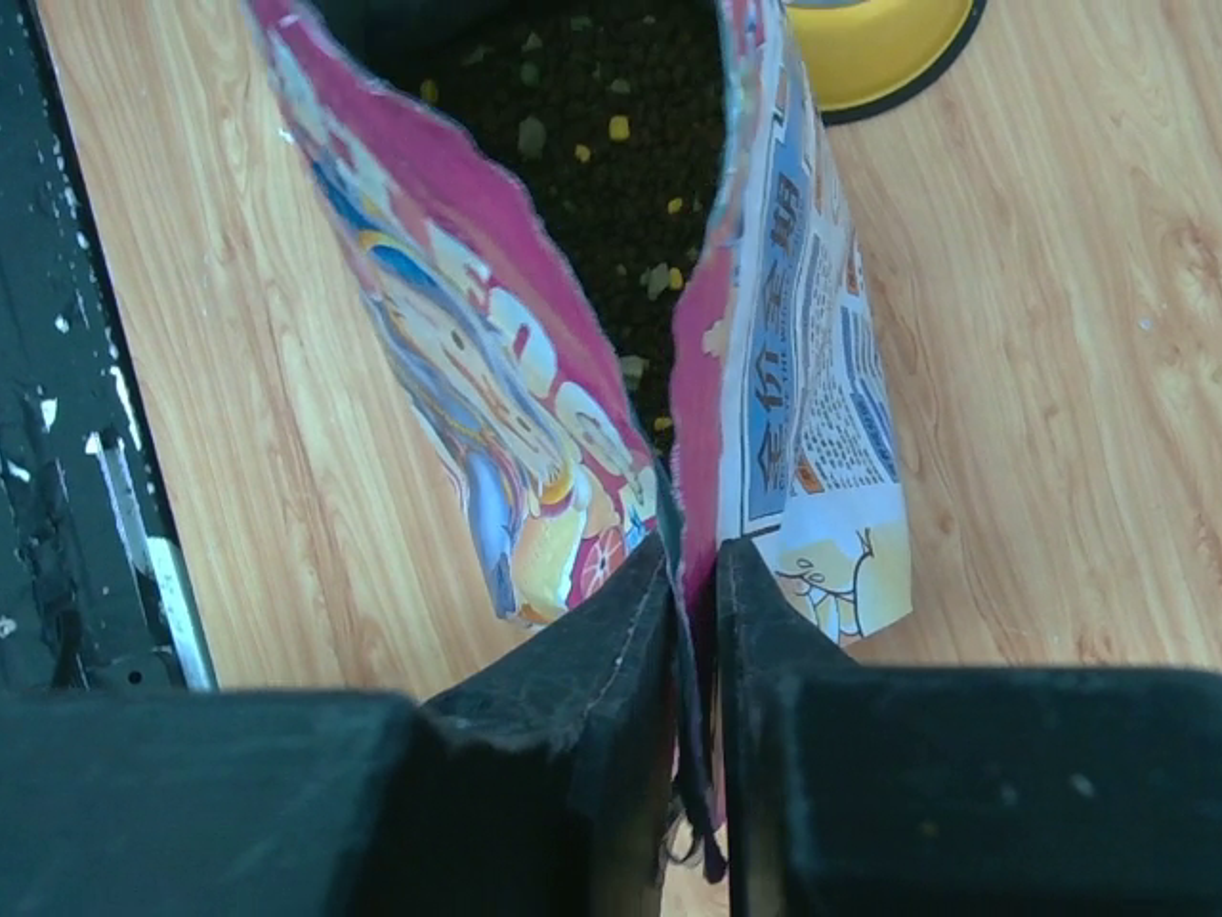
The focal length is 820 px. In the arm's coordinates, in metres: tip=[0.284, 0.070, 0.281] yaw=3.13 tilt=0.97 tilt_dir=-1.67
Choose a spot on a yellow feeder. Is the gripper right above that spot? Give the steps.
Yellow feeder: pixel (879, 46)
Going straight down, the gripper lands at: (659, 537)
Gap right in the image ≈ 0.111 m
Gap up in the image ≈ 0.250 m
Image right, in the arm's axes = (cos(yaw), sin(yaw)) = (cos(3.13), sin(3.13)) = (-1.000, 0.012)
Image up, in the arm's axes = (-sin(yaw), cos(yaw)) = (-0.012, -1.000)
Move = gap right * image right + gap up * image up = 0.111 * (-1.000, 0.012) + 0.250 * (-0.012, -1.000) = (-0.114, -0.249) m
New position = tip + move = (0.284, 0.070) + (-0.114, -0.249) = (0.170, -0.179) m
Length of the move = sqrt((-0.114)^2 + (-0.249)^2) = 0.274 m
Lined up (within 0.02 m)? 0.274 >= 0.02, so no
